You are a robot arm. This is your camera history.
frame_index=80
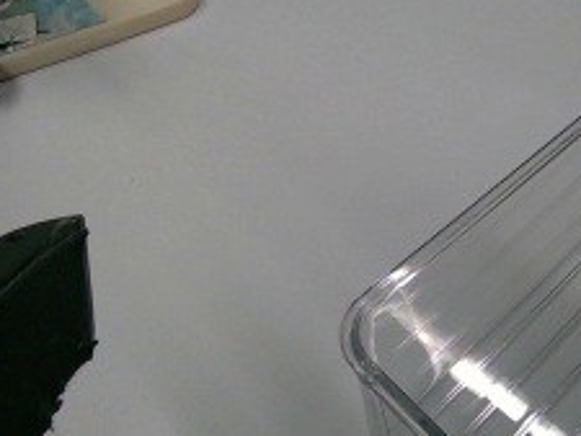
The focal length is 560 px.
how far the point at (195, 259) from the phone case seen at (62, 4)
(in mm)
About 209 millimetres.
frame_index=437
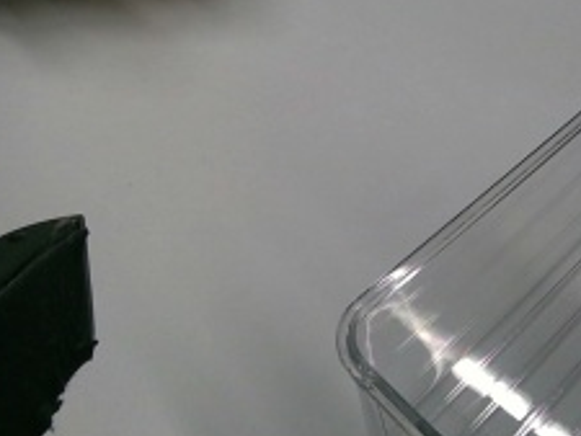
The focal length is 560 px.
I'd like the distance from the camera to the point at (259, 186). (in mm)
About 232 millimetres.
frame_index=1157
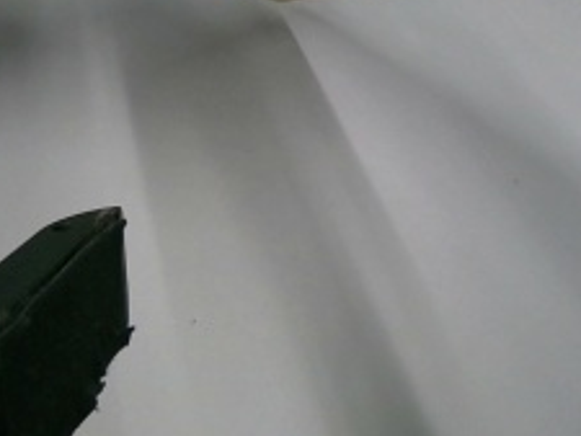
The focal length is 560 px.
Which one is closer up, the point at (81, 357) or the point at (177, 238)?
The point at (81, 357).
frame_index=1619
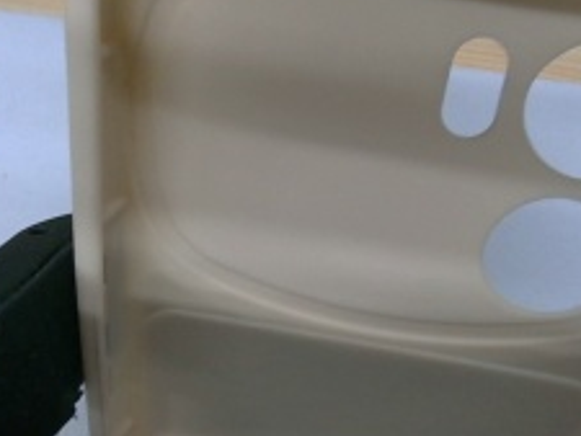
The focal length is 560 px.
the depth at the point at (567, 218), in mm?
About 187 millimetres.
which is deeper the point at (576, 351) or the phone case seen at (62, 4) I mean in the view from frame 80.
The phone case seen at (62, 4).
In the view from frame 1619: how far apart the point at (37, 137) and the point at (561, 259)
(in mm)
About 182 millimetres.
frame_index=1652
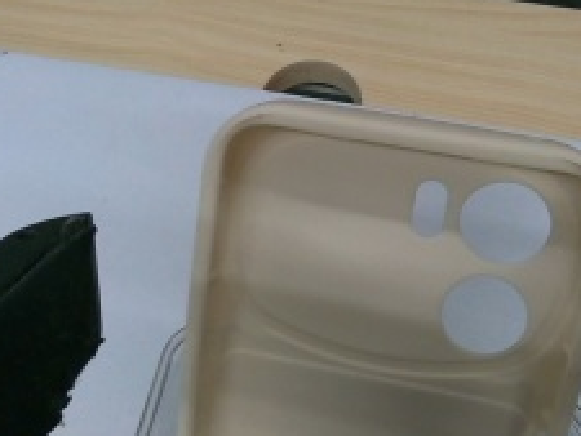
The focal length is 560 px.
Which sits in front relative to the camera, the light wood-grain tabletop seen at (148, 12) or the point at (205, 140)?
The point at (205, 140).
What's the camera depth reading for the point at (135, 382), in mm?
About 207 millimetres.
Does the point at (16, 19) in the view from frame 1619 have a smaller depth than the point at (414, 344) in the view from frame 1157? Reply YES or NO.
NO.
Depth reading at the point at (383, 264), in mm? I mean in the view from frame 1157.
About 197 millimetres.
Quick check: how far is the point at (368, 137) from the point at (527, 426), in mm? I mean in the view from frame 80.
About 127 millimetres.
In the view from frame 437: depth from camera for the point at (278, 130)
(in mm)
About 251 millimetres.
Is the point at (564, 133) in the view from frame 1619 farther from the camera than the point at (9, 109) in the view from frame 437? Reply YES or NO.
NO.
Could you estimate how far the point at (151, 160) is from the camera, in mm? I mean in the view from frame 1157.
About 241 millimetres.
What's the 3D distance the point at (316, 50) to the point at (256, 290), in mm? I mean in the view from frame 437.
About 139 millimetres.
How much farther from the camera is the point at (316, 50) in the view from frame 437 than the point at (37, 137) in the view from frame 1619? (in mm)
88 millimetres.
